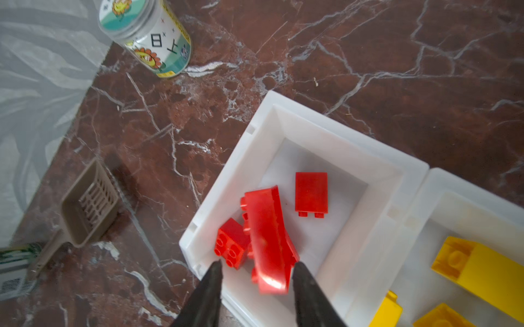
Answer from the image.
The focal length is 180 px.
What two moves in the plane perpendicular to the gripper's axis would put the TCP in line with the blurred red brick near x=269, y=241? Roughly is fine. 1cm to the right, 3cm down
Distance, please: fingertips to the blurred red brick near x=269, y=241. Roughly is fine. Around 6cm
